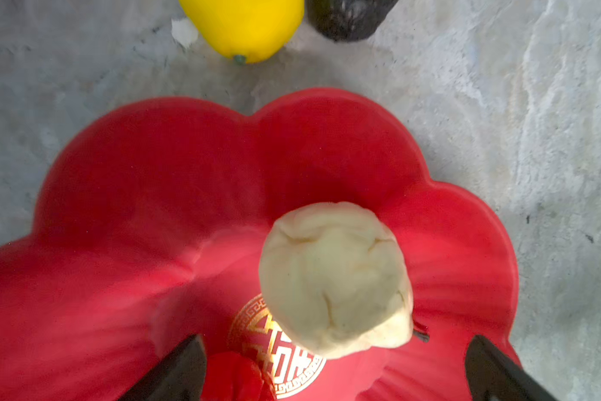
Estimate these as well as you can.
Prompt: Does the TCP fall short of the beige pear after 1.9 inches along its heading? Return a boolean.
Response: false

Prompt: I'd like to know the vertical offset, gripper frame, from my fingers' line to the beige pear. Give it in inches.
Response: up: 0.2 inches

